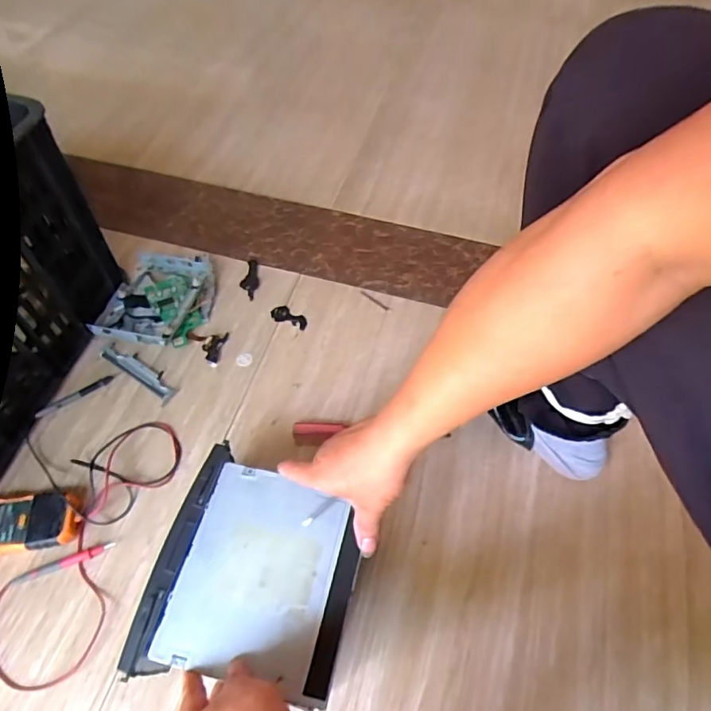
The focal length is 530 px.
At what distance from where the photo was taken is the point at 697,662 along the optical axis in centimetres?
54.7

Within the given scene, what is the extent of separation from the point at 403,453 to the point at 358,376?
0.322 m

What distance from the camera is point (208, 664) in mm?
436

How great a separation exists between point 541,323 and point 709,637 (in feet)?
1.641

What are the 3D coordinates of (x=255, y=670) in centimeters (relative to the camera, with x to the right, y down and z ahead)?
(-8.2, 25.7, 42.9)

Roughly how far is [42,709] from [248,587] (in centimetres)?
26.6

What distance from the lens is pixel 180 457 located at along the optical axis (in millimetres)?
656

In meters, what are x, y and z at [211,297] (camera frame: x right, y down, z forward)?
(-0.214, -0.086, 0.782)

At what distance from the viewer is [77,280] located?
2.318ft

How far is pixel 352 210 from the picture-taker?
90.7 centimetres

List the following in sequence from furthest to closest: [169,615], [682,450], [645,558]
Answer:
[645,558], [169,615], [682,450]

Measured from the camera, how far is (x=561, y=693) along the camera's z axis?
531 mm

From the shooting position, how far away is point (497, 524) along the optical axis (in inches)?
24.41

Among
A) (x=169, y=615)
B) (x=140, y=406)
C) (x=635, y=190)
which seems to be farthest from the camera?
(x=140, y=406)

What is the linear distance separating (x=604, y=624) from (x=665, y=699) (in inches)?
3.15

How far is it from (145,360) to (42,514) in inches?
8.92

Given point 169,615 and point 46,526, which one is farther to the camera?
point 46,526

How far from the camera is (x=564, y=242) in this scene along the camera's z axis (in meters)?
0.261

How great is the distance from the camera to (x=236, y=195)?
35.64 inches

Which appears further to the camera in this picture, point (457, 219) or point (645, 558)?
point (457, 219)

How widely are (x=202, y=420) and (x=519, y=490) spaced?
1.349 feet

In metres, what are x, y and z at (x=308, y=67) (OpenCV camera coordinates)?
(-0.099, -0.600, 1.096)

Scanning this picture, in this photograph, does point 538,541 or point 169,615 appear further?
point 538,541
